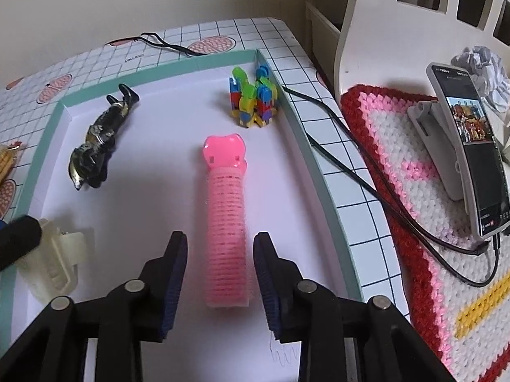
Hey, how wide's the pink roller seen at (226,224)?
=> I'd estimate 0.9 inches.
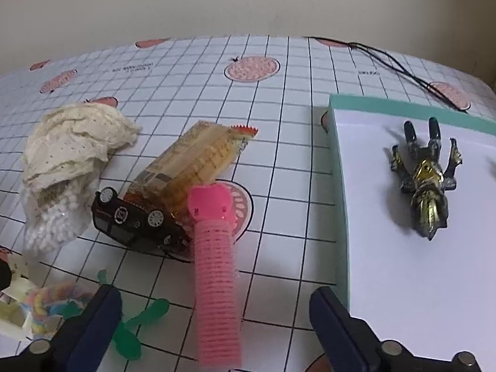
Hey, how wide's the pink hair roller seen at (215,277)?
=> I'd estimate 0.9 inches.
